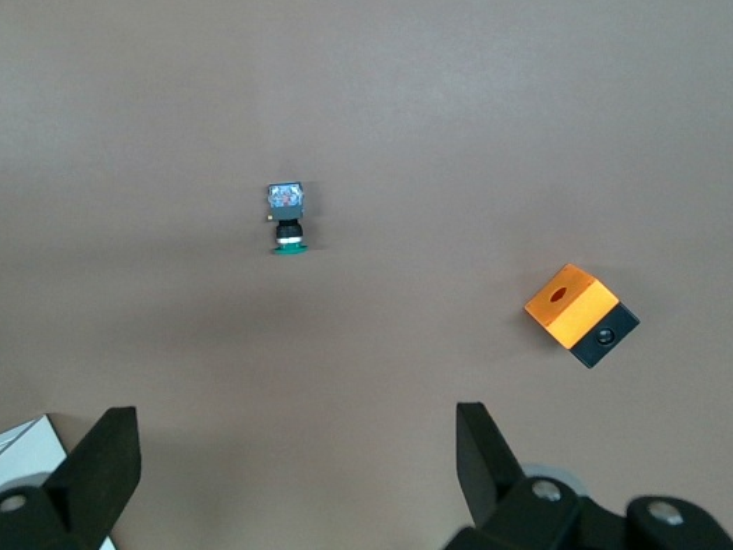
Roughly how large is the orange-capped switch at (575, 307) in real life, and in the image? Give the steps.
Real size: about 9.0 cm
Edge pixels: (550, 282), (613, 345)
Apparent size = sqrt((613 - 550)^2 + (345 - 282)^2) = 89 px
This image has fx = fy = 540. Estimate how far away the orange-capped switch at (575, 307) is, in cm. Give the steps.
Depth = focal length * real size / apparent size = 540 * 9.0 / 89 = 54.6 cm
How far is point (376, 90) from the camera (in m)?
0.594
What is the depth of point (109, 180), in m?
0.621
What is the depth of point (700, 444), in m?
0.641
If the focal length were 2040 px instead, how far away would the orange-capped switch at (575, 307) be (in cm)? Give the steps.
Depth = focal length * real size / apparent size = 2040 * 9.0 / 89 = 206.3 cm
